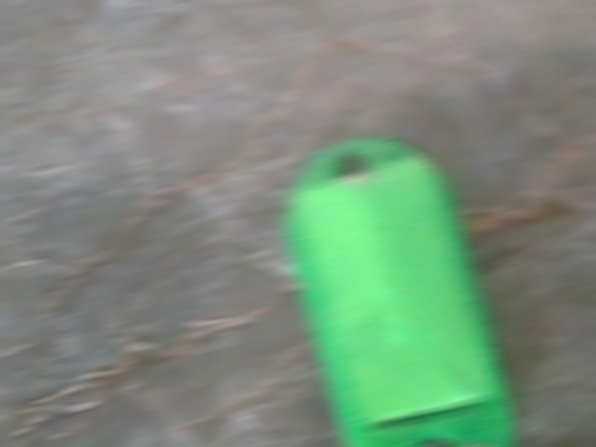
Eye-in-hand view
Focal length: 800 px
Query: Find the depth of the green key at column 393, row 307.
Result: 9.6 cm
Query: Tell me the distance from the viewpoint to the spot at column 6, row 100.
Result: 11.6 cm
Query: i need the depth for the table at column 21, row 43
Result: 11.5 cm
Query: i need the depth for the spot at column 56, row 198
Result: 11.6 cm
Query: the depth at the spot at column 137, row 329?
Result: 11.5 cm
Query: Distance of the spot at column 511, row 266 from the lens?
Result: 10.0 cm
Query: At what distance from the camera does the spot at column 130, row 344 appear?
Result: 11.6 cm
